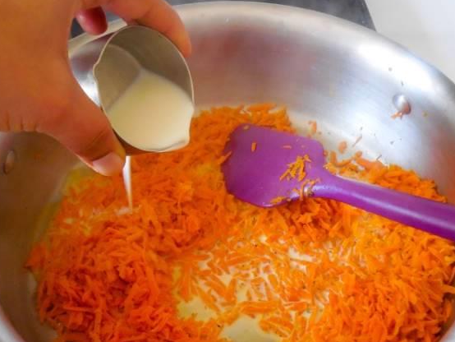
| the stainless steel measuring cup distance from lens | 18.2 in |
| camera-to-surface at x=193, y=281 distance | 19.4 in |
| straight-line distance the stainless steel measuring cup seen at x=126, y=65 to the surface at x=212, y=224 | 4.3 in |
